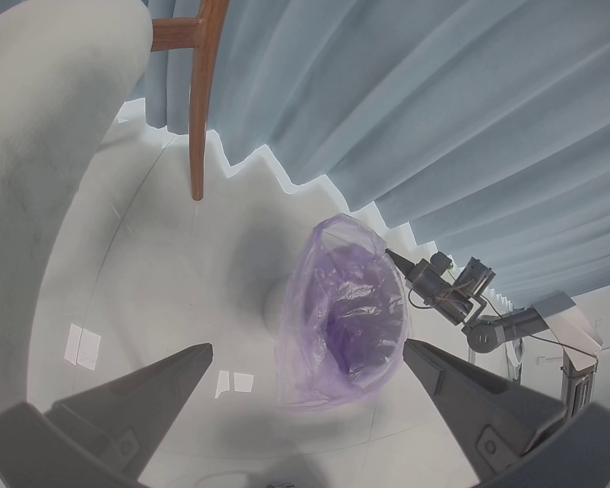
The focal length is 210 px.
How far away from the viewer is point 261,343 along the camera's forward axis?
44.4 centimetres

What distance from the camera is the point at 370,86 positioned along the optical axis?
0.316 meters

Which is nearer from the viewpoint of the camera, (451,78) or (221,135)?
(451,78)

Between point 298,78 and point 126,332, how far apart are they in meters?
0.645

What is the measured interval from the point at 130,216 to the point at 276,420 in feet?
1.918

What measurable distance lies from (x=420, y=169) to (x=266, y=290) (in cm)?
48.0

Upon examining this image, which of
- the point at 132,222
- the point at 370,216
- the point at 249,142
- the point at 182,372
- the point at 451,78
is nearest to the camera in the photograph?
the point at 182,372

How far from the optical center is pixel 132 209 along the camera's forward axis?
38.5cm

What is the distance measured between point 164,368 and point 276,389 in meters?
0.470

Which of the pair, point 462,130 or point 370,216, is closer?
point 462,130

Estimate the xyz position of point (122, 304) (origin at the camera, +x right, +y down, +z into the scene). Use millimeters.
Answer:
(-375, 124, 328)

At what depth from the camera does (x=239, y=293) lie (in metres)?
0.457

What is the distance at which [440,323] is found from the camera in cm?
80.0

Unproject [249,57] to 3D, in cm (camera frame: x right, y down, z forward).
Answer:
(-10.0, -33.7, 28.4)

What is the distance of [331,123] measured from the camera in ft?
1.363

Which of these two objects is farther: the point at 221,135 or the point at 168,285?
the point at 221,135

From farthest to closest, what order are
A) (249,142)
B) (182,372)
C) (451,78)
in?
(249,142) → (451,78) → (182,372)

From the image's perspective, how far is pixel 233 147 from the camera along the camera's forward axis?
466 millimetres

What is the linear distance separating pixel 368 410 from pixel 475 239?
763mm

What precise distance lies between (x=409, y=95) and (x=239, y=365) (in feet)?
2.308

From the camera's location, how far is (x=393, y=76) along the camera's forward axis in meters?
0.278

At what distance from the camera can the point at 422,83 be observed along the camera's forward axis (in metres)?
0.331

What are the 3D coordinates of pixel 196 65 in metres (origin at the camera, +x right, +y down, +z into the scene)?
(-0.124, -0.204, 0.171)
